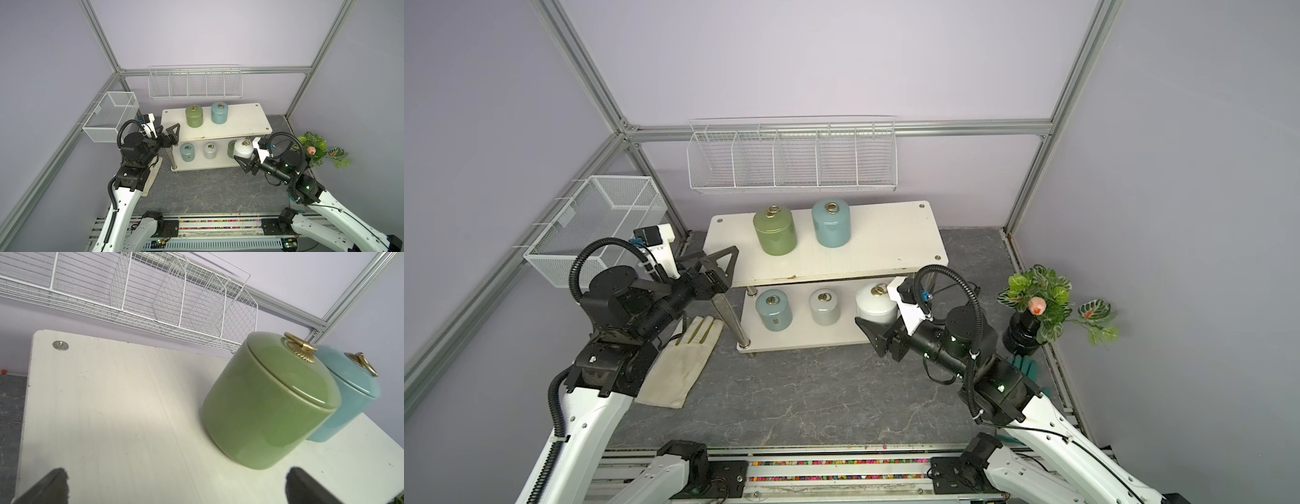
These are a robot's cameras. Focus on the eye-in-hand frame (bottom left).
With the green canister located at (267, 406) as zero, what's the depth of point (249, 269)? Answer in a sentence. Along the viewing axis, point (249, 269) lies beyond the green canister located at (267, 406) by 42.5 cm.
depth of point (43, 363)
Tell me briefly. Looking through the camera, point (43, 363) is about 14.9 cm away.
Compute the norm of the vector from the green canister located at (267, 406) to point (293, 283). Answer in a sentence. The distance from the green canister located at (267, 406) to point (293, 283) is 64.3 cm.
